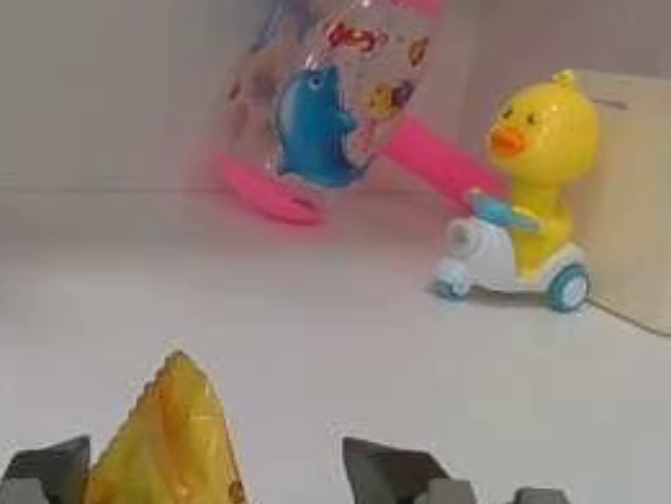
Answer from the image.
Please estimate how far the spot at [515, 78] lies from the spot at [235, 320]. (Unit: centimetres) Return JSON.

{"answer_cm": 34.1}

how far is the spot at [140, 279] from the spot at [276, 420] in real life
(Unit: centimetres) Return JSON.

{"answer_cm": 13.1}

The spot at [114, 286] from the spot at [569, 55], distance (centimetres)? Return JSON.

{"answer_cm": 36.6}

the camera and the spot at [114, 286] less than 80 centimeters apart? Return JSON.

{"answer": true}

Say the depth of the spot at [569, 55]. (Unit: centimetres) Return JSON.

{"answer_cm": 62.6}

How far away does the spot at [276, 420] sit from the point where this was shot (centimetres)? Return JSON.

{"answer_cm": 33.1}

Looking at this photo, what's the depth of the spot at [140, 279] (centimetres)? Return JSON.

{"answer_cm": 42.9}

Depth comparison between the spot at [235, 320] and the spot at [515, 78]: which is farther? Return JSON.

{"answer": "spot at [515, 78]"}

